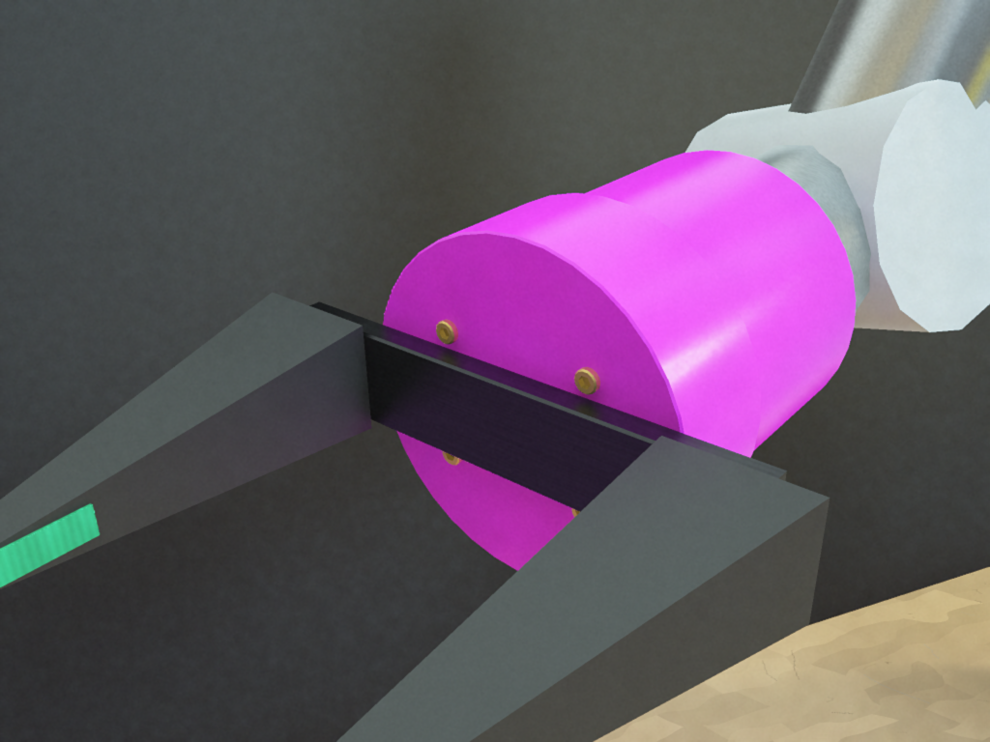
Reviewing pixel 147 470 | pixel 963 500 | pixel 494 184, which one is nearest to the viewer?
pixel 147 470

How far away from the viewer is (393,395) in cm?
21.0

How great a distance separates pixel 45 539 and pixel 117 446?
2.1 centimetres

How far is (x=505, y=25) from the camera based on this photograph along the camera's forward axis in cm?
49.4

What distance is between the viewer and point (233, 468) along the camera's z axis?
192mm

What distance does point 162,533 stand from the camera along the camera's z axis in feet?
1.389

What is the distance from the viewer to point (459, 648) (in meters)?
0.132

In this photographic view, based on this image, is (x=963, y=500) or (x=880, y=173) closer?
(x=880, y=173)

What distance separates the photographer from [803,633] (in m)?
0.419

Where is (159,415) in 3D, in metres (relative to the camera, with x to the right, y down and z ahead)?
(-0.062, 0.008, 0.186)

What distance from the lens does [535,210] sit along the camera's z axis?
194mm

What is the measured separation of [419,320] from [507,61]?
1.066ft

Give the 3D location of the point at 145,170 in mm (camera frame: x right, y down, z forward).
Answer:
(-142, -81, 407)

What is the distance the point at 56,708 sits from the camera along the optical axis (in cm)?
40.6

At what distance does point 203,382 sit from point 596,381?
0.250ft

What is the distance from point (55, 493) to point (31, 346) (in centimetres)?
24.7

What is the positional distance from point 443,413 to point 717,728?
0.637 feet

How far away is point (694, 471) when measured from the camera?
0.158m

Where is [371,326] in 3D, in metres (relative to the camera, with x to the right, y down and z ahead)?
(-0.026, -0.010, 0.212)

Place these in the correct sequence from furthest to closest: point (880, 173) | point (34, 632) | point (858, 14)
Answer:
point (34, 632)
point (858, 14)
point (880, 173)

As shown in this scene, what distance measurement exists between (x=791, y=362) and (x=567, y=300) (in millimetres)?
59

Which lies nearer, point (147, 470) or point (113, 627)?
point (147, 470)

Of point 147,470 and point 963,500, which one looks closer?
point 147,470
